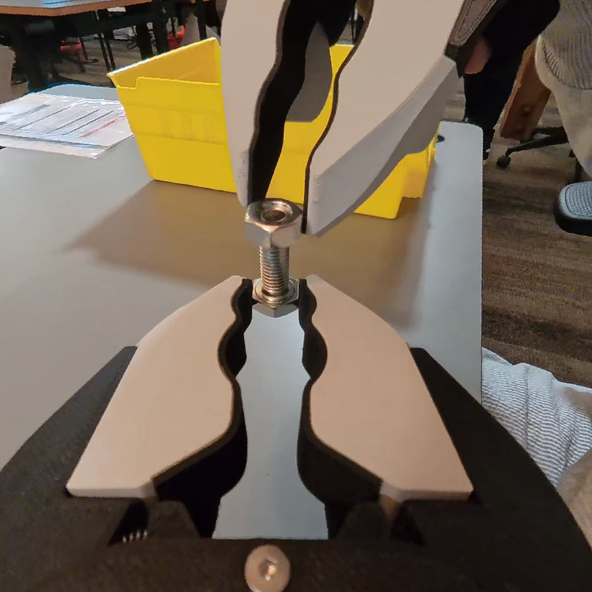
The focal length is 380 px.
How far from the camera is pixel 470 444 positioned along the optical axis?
0.072 m

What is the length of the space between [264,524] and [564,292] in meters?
1.590

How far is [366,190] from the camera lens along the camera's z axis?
11.1 cm

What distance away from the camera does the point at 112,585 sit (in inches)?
1.81

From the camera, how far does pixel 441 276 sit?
301mm

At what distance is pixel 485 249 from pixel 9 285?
5.487ft

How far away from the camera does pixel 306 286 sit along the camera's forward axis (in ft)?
0.390

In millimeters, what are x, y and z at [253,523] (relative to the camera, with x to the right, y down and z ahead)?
(-19, 100, 164)

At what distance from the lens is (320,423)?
7.4 cm

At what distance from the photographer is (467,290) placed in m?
0.289

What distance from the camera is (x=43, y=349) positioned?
234mm

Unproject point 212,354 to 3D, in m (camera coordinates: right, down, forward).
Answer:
(-0.020, 0.014, 0.091)

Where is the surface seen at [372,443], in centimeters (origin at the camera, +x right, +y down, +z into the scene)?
(1.4, 2.7, 7.1)

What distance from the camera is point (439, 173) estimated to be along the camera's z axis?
0.443 m

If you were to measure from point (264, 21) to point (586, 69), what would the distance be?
178 millimetres

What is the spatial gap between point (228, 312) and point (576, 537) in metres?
0.084
